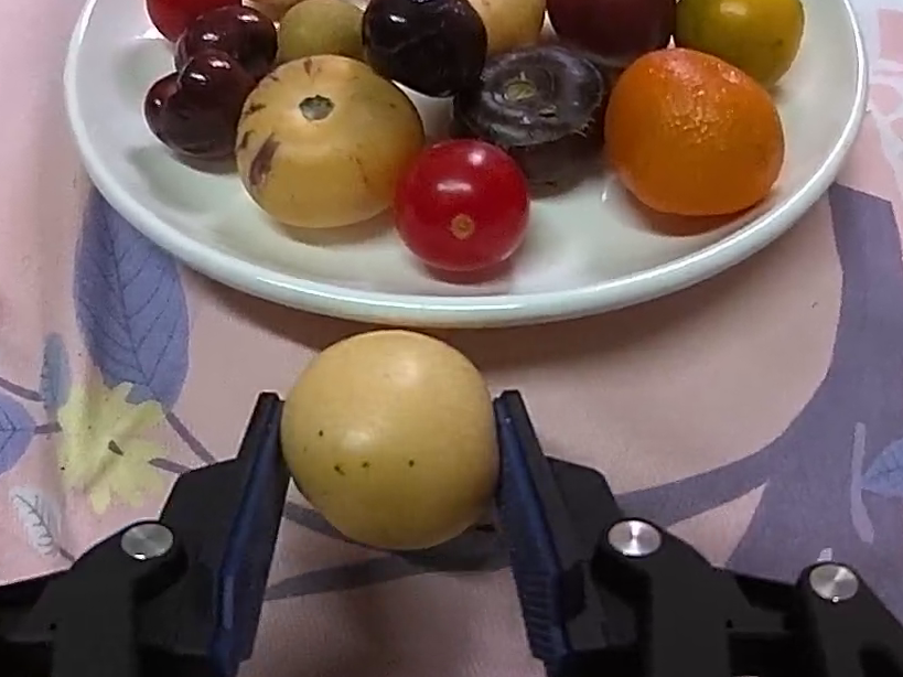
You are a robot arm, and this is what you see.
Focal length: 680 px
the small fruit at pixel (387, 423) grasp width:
3.3 cm
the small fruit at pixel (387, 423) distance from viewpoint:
9.6 cm
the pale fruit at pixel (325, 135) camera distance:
15.3 cm
